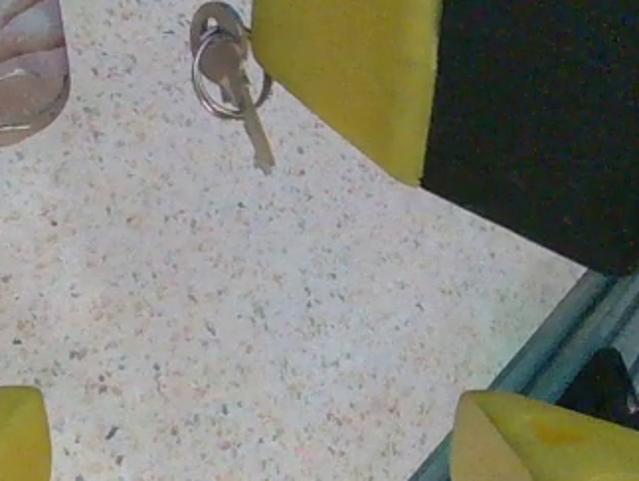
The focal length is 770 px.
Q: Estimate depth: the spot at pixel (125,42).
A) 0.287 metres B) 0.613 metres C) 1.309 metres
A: A
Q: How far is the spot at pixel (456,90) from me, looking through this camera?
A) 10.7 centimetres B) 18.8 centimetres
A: A
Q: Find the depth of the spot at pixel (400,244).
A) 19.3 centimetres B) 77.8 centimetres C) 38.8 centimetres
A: C
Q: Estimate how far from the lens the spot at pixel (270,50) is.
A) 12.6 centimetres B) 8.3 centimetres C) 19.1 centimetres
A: A
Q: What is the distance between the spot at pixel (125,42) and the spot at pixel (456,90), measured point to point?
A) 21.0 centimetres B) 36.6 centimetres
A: A
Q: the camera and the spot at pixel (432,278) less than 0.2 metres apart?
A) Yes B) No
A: B
